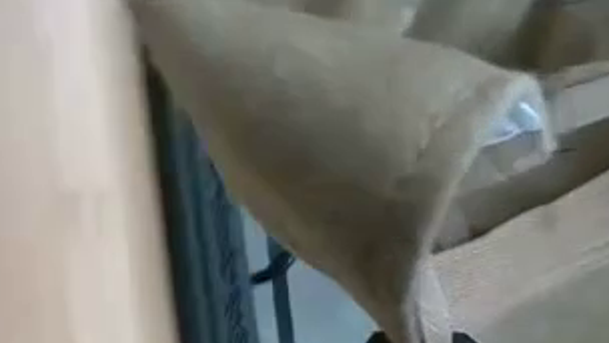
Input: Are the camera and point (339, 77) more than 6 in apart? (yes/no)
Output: no
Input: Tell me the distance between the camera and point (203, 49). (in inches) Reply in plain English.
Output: By my estimate, point (203, 49) is 4.1 in from the camera.
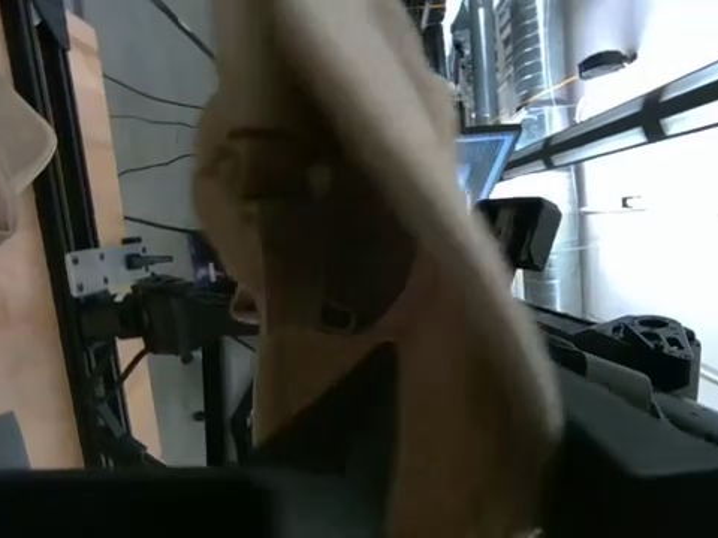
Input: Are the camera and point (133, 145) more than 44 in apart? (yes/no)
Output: yes
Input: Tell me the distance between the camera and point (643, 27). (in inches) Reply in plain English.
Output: By my estimate, point (643, 27) is 108.5 in from the camera.
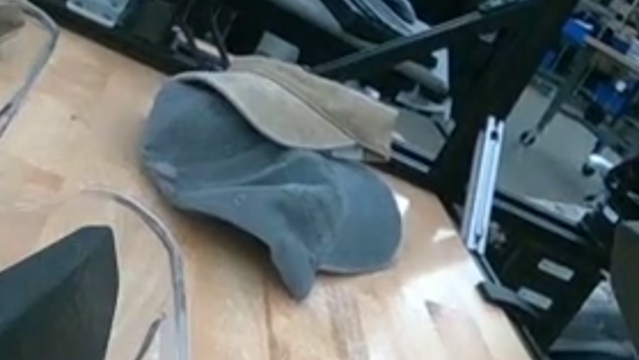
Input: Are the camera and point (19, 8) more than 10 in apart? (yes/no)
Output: yes
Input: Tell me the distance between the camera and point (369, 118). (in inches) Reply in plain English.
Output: By my estimate, point (369, 118) is 26.2 in from the camera.
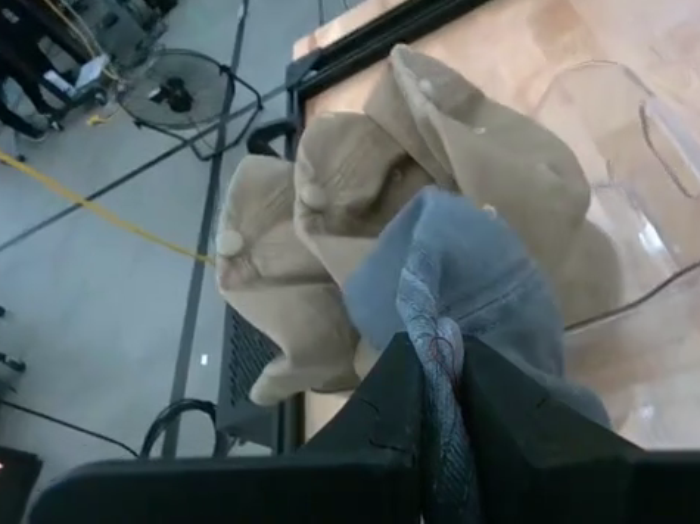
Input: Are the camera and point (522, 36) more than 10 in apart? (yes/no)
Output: yes
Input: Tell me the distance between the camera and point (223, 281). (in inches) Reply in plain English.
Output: By my estimate, point (223, 281) is 10.4 in from the camera.
